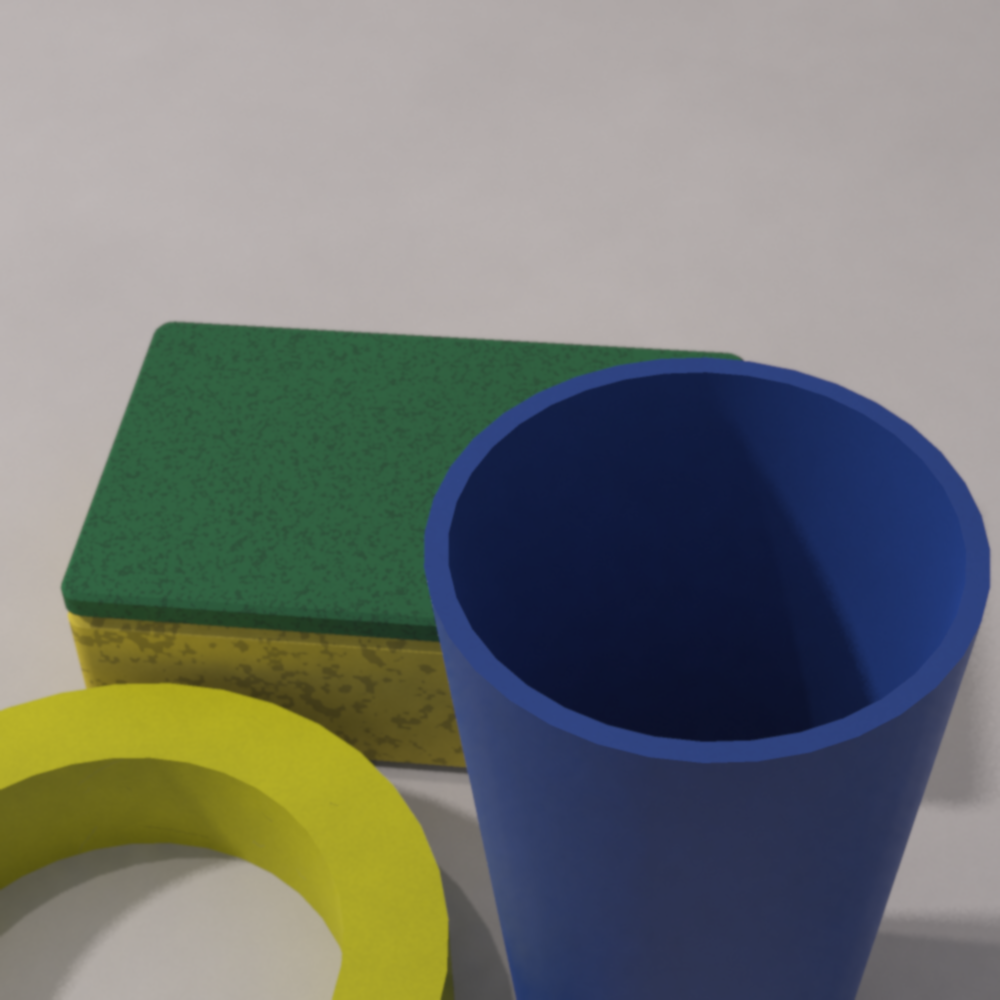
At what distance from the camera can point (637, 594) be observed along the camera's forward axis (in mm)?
311

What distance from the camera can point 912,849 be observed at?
370 millimetres

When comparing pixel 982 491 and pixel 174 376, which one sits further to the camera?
pixel 982 491

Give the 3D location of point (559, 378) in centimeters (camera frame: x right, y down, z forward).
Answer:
(1.1, -2.3, 40.0)

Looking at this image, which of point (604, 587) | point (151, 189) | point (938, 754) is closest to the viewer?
point (604, 587)

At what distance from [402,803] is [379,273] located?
173mm

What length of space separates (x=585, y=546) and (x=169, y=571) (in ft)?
0.312

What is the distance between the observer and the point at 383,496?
37.9 centimetres

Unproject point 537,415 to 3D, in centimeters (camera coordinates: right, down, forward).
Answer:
(0.5, -1.1, 28.2)

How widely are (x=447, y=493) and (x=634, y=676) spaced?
63mm

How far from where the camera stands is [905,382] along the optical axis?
1.499 ft

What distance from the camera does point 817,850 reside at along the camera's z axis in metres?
0.258

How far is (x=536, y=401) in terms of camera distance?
0.284 m

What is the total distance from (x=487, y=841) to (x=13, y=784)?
0.104m

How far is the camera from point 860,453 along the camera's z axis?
284 millimetres

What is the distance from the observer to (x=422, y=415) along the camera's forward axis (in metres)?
0.394

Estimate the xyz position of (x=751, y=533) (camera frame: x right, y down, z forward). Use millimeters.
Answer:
(36, 5, 303)

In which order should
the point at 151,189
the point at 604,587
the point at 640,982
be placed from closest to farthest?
the point at 640,982
the point at 604,587
the point at 151,189

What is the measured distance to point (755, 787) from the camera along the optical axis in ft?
0.799

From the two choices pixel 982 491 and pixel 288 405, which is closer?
pixel 288 405

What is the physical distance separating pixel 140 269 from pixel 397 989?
222 mm
